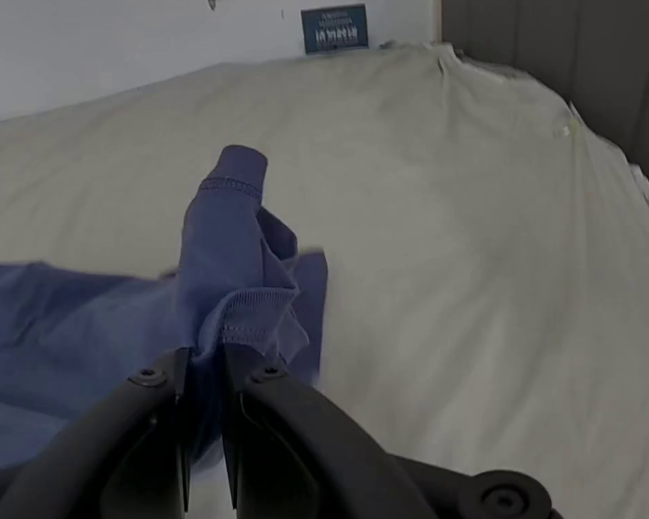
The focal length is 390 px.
closer one (the spot at pixel (474, 410), the spot at pixel (445, 167))	the spot at pixel (474, 410)
camera depth of the spot at pixel (350, 438)	7.3 cm
the spot at pixel (430, 119) range from camera	56.1 cm
the spot at pixel (151, 116) depth from viewpoint	64.8 cm
range to the spot at pixel (469, 23)	73.3 cm
depth reading for the spot at pixel (192, 177)	48.1 cm
